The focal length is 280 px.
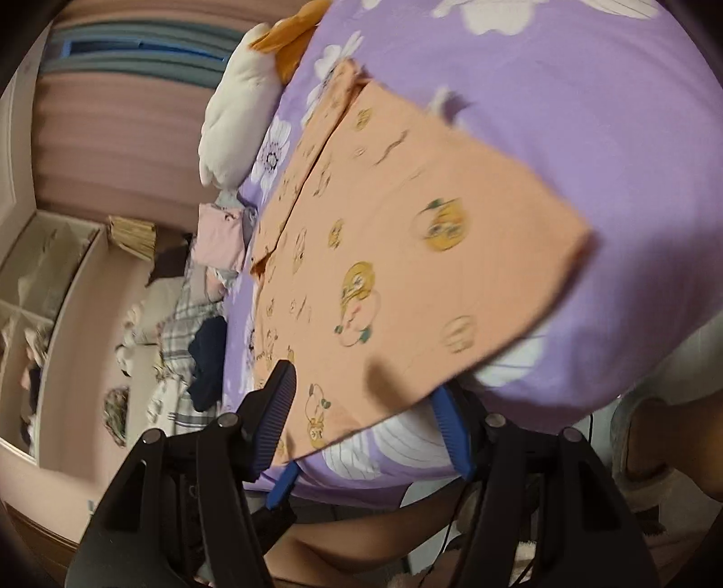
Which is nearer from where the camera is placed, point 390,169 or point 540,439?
point 540,439

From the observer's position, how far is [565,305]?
0.070 metres

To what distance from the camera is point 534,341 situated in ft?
0.259

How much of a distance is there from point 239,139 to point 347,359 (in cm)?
70.1

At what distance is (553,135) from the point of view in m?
0.071

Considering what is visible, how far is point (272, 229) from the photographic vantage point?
0.404 m

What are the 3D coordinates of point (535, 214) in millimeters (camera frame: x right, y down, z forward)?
(57, -26, 75)

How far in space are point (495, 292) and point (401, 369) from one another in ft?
0.181

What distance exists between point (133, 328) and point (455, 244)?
5.695 feet

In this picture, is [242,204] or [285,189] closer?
[285,189]

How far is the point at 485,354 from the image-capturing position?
8.7cm

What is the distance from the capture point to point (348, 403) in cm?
14.9

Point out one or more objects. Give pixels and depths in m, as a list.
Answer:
- navy garment (208, 362): 0.734 m
- white plush pillow (235, 113): 0.535 m

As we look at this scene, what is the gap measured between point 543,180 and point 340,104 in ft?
0.873

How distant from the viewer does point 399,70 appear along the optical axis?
0.172 m

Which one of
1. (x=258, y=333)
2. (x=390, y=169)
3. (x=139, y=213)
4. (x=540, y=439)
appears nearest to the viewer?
(x=540, y=439)

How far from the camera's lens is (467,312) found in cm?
9.6

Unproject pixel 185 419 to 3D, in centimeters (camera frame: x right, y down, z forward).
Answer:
(-61.5, 43.7, 76.0)
